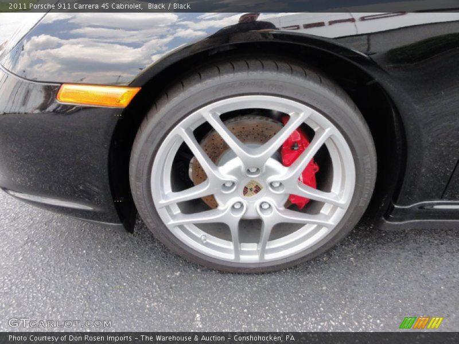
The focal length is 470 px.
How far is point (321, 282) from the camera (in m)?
1.322
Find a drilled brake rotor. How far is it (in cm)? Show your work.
Pixel: (220, 147)
Edges: (191, 178), (267, 117)
Apparent size = √((267 - 191)² + (178 - 117)²) = 97 px
Actual size ≈ 26.7 cm
Depth = focal length · actual size / apparent size = 470 · 26.7 / 97 = 129.4 cm
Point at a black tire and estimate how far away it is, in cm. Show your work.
Pixel: (243, 85)
Edges: (133, 149), (369, 130)
Apparent size = √((369 - 133)² + (149 - 130)²) = 237 px
Actual size ≈ 56.4 cm
Depth = focal length · actual size / apparent size = 470 · 56.4 / 237 = 111.8 cm
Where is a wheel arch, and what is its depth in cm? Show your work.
Pixel: (274, 46)
Edges: (123, 112), (393, 103)
Apparent size = √((393 - 123)² + (112 - 103)²) = 270 px
Actual size ≈ 66.9 cm
Depth = focal length · actual size / apparent size = 470 · 66.9 / 270 = 116.5 cm
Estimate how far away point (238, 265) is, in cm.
132.0
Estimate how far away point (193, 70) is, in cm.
111.6
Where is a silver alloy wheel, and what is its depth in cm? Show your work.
Pixel: (259, 174)
Edges: (152, 193), (354, 174)
Apparent size = √((354 - 152)² + (193 - 174)²) = 203 px
Actual size ≈ 53.0 cm
Depth = focal length · actual size / apparent size = 470 · 53.0 / 203 = 122.7 cm
